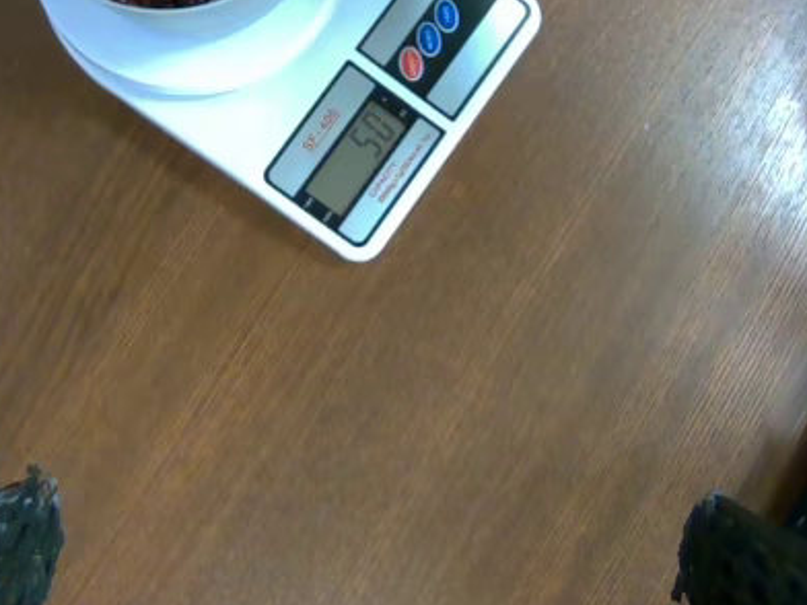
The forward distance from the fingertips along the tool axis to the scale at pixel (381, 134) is 235 mm.
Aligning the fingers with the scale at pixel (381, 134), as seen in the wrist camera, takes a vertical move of 1 mm up.
